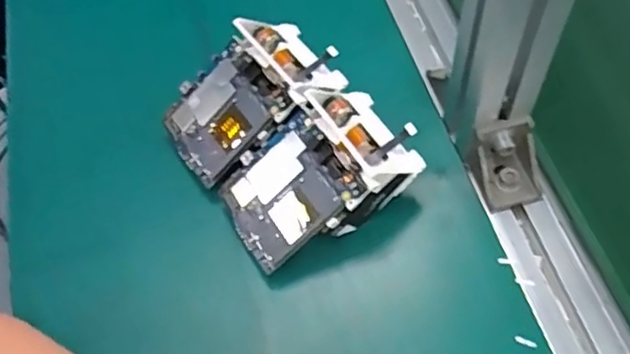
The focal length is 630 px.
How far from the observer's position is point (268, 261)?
1.221 ft

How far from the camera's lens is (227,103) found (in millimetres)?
409

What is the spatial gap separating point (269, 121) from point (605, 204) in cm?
32.0

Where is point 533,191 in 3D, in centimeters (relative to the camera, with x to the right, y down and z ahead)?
(13.8, 0.9, 39.4)

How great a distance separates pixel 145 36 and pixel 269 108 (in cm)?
24.7

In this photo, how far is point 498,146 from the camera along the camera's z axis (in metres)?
0.390

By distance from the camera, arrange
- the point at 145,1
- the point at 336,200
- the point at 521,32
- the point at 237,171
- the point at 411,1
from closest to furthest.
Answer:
1. the point at 521,32
2. the point at 336,200
3. the point at 237,171
4. the point at 411,1
5. the point at 145,1

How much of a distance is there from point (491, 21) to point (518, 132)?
0.300 feet

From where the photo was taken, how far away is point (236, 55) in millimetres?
415

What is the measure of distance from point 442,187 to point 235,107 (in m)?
0.144

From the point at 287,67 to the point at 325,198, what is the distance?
3.95 inches

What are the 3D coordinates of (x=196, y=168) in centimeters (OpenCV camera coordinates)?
(-7.8, -0.6, 41.2)

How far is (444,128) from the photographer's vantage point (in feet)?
1.390

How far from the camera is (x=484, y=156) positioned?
1.262 ft

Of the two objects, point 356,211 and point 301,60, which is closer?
point 356,211

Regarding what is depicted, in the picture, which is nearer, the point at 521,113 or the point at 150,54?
the point at 521,113

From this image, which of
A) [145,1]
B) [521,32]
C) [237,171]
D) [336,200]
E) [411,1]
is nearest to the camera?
[521,32]

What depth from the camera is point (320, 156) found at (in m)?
0.371

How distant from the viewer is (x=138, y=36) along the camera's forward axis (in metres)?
0.583

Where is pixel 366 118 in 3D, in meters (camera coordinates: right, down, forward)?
(0.032, -0.037, 0.394)

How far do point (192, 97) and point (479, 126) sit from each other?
19.0cm

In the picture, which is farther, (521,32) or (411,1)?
(411,1)

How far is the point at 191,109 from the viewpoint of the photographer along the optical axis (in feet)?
1.394
